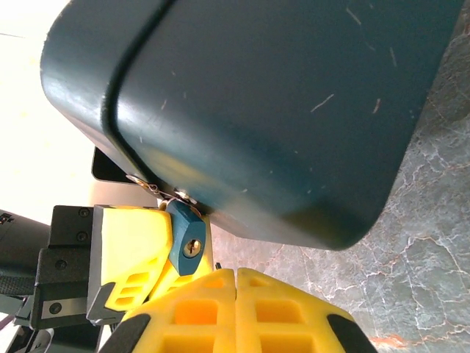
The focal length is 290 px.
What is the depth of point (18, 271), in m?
0.211
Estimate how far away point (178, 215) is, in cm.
12.1
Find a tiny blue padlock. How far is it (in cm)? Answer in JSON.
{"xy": [185, 239], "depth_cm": 12.0}
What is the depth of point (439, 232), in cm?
12.1
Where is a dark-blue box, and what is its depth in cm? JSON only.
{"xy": [250, 110], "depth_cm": 5.6}
